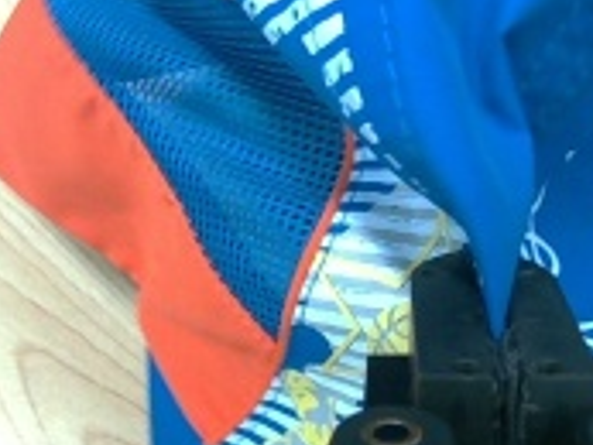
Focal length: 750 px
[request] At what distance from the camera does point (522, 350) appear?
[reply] about 8.0 centimeters
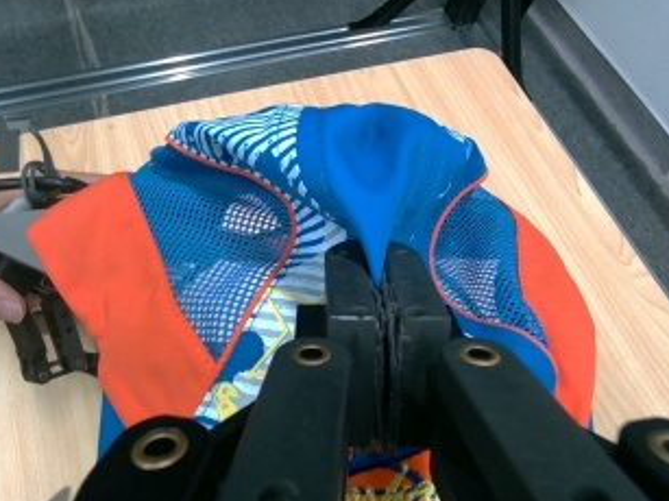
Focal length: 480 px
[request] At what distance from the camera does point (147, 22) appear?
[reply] about 133.4 centimeters
